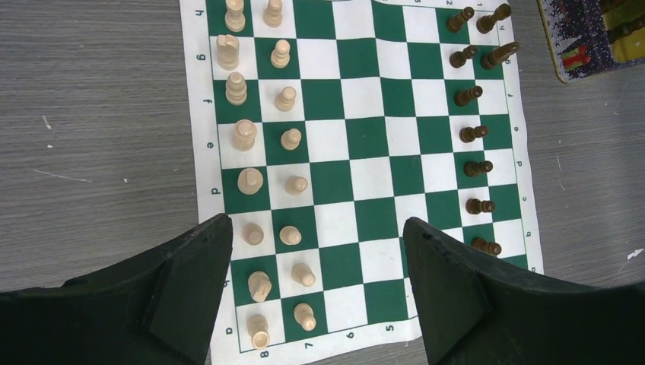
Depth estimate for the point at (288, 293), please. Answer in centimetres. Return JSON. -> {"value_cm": 27.5}
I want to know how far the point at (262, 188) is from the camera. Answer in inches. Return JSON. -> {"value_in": 10.8}
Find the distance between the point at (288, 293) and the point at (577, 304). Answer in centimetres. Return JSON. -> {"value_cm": 24.7}
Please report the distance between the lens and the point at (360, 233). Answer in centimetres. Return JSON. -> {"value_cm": 29.4}
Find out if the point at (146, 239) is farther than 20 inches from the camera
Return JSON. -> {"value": false}
